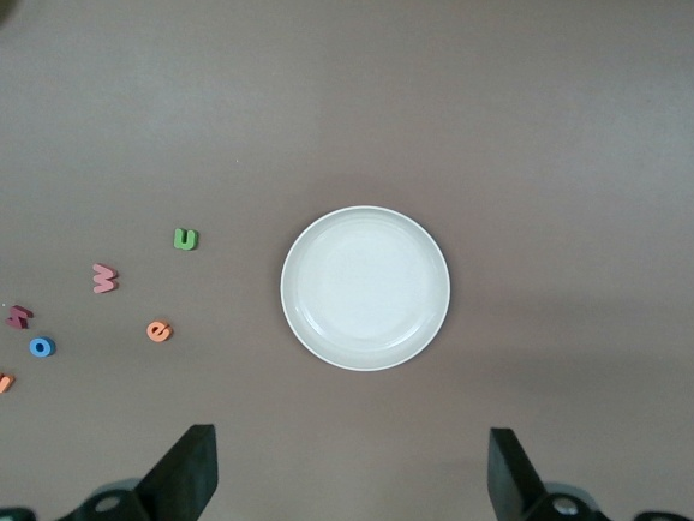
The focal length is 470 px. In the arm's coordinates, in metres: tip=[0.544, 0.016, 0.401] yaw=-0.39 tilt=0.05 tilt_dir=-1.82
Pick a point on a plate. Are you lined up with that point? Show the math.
Plate: pixel (364, 280)
Going straight down, the gripper lands at: (372, 265)
Offset right in the picture: about -0.010 m
Offset up in the picture: about -0.018 m
Picture right, in the arm's axes = (cos(yaw), sin(yaw)) = (cos(-0.39), sin(-0.39)) = (0.925, -0.380)
Picture up, in the arm's axes = (-sin(yaw), cos(yaw)) = (0.380, 0.925)
Move = offset right * picture right + offset up * picture up = -0.010 * (0.925, -0.380) + (-0.018) * (0.380, 0.925) = (-0.016, -0.013) m
Goal = tip + move = (0.544, 0.016) + (-0.016, -0.013) = (0.528, 0.003) m
Length of the move = sqrt((-0.016)^2 + (-0.013)^2) = 0.021 m
Lined up (within 0.02 m)? 0.021 >= 0.02, so no
